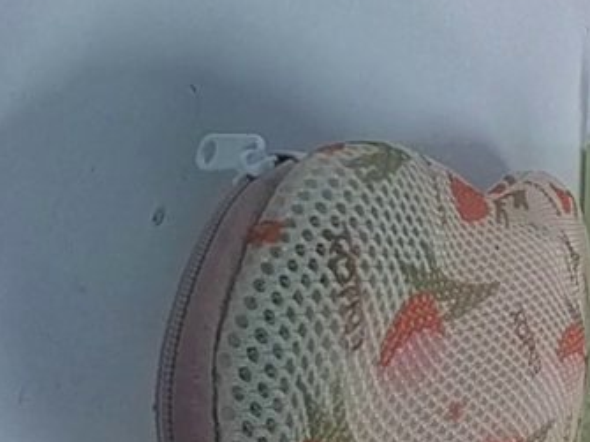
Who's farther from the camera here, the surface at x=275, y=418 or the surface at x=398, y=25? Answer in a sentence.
My answer is the surface at x=398, y=25.
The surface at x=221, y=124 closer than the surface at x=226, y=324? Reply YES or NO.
NO
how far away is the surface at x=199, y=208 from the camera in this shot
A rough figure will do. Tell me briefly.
Close to 19 centimeters.
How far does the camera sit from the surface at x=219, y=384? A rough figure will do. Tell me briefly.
Depth: 8 centimeters.
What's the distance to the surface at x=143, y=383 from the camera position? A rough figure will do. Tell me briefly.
18 centimeters from the camera.
